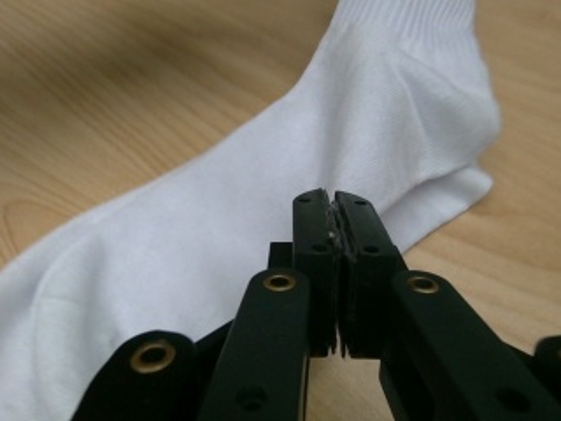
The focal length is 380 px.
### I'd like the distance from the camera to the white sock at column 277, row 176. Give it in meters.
approx. 0.161 meters

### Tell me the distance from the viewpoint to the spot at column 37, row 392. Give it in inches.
approx. 3.6 inches

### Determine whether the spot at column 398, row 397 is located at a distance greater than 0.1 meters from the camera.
no

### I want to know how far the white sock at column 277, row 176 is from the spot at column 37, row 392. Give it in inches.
approx. 4.2 inches

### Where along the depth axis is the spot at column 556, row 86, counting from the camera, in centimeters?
approx. 19.6 centimeters

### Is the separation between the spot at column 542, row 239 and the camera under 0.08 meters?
no

